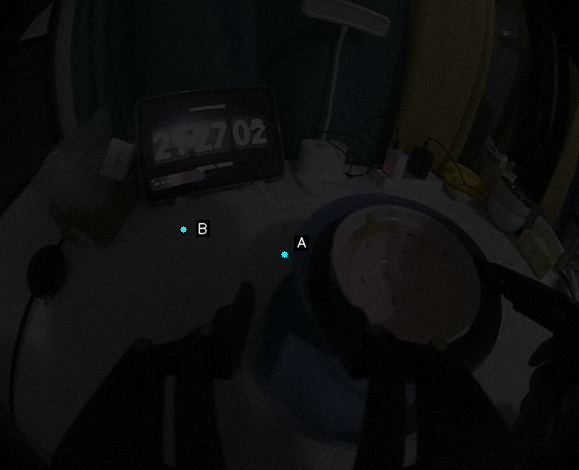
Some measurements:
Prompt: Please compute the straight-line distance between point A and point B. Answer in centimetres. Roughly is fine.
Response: Straight line: 14 centimetres.

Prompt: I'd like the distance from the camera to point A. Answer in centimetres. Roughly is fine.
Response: About 27 centimetres from the camera.

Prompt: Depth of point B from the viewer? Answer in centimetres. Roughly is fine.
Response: Close to 28 centimetres.

